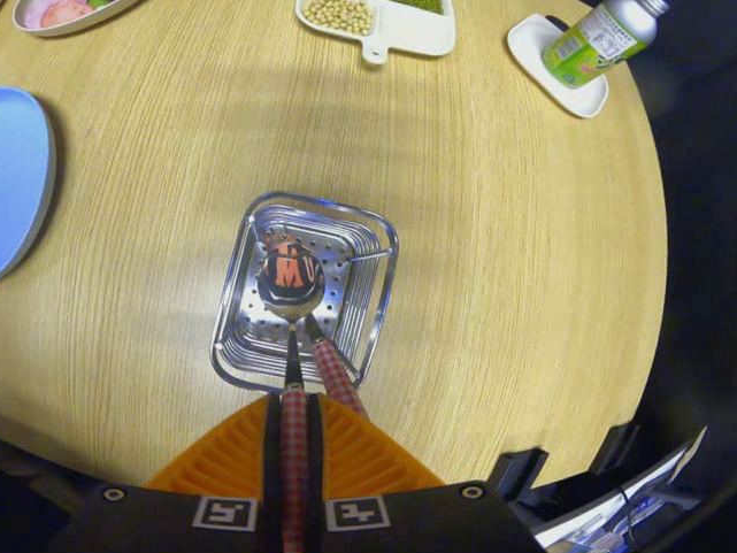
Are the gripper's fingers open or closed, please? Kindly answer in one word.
Closed
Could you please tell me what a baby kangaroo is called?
A joey
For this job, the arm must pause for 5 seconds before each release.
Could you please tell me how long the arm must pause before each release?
The arm must pause for 5 seconds before each release.
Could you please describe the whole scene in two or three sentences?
A gripper with orange fingers holds a piece of cutlery with a red checked handle above a metal basket on a wooden table. Around it are a blue plate, a white divided dish of beans or seeds, and a green and silver container on a small white tray. Part of another plate with colourful items shows at the top left.
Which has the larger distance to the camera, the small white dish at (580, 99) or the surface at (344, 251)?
small white dish at (580, 99)
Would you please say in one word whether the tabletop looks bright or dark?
Bright
